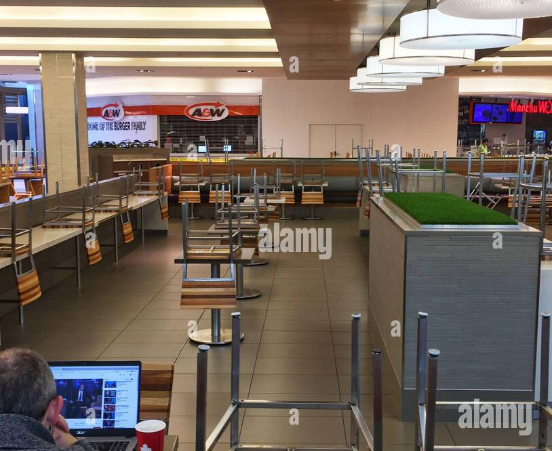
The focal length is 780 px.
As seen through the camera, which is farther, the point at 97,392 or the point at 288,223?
the point at 288,223

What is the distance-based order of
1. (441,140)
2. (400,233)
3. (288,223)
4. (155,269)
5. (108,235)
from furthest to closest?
(441,140) → (288,223) → (108,235) → (155,269) → (400,233)

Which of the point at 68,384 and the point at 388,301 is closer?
the point at 68,384

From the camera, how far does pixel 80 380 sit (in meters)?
2.40

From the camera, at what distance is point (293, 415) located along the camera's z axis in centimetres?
440

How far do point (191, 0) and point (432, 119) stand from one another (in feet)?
41.3

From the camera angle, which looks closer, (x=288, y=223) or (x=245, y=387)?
(x=245, y=387)

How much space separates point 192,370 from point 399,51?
3.30 meters

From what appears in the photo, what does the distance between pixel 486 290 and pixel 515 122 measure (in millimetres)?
23598

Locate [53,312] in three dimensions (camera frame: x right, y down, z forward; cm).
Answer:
(-203, 80, 715)

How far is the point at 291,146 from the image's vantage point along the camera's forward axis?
20.2 meters

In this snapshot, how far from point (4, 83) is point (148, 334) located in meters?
20.6

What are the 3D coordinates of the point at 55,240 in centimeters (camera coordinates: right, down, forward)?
(-205, 14, 734)

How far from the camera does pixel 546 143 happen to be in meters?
26.8

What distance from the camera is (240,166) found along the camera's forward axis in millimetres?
15251

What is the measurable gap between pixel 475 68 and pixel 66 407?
15603 mm

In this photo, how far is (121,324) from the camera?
6.64m

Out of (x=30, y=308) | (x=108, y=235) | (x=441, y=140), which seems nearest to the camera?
(x=30, y=308)

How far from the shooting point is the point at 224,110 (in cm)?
2541

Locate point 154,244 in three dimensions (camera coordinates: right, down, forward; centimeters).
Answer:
(-183, 29, 1181)

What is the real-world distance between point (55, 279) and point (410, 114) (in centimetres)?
1317

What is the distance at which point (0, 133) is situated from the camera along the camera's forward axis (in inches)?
905

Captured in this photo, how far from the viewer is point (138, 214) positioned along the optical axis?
41.4ft
